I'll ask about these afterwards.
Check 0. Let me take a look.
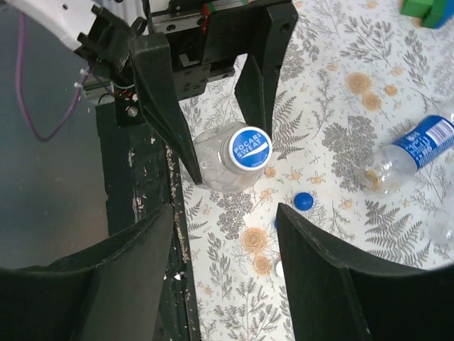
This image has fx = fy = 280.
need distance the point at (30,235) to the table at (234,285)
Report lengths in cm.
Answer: 38.8 cm.
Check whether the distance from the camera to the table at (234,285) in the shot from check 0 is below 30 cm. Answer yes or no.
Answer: No.
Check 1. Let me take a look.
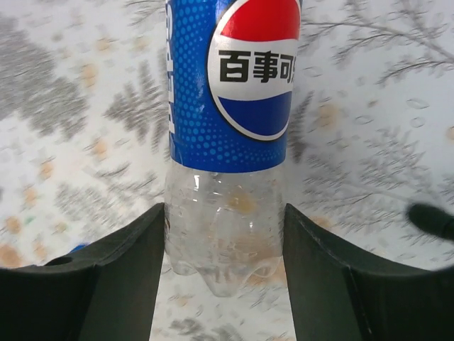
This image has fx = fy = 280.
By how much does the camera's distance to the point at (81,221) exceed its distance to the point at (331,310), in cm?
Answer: 17.4 cm.
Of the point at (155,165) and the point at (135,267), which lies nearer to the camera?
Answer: The point at (135,267).
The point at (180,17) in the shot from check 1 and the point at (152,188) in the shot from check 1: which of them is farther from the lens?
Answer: The point at (152,188) in the shot from check 1.
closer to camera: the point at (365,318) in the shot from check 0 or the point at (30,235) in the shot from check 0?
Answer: The point at (365,318) in the shot from check 0.
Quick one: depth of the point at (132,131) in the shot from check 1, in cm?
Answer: 22.0 cm.
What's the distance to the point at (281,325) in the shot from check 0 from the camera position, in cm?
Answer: 43.1 cm.
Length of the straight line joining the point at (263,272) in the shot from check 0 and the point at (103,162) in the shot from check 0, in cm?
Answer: 34.9 cm.
